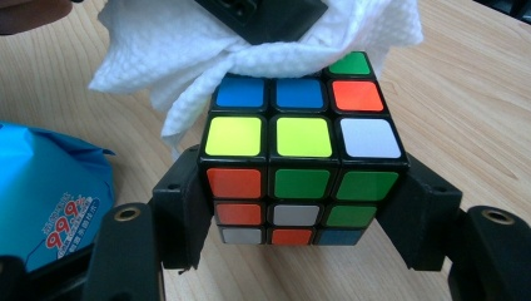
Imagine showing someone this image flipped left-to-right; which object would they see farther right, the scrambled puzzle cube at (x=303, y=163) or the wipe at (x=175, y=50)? the wipe
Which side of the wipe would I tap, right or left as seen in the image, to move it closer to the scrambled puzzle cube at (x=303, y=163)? left
